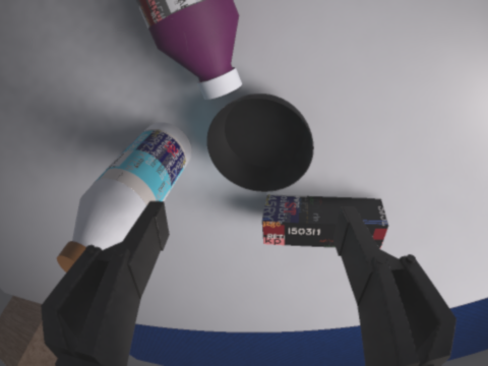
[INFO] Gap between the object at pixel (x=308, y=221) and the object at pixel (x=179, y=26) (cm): 12.1 centimetres
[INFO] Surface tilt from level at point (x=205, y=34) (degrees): 40°
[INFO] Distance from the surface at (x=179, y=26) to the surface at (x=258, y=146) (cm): 13.2 centimetres
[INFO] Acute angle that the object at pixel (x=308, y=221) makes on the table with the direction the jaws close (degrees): 6°
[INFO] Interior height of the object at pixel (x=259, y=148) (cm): 2.8 centimetres
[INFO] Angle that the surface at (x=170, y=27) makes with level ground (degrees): 9°
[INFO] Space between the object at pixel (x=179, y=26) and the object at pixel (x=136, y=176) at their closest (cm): 6.0 centimetres
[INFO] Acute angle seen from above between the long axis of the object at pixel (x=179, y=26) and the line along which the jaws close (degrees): 69°
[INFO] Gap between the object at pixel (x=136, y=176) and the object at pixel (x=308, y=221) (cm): 8.6 centimetres
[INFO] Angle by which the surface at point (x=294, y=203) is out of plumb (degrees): 0°
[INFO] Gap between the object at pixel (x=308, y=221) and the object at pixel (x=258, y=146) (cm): 2.8 centimetres
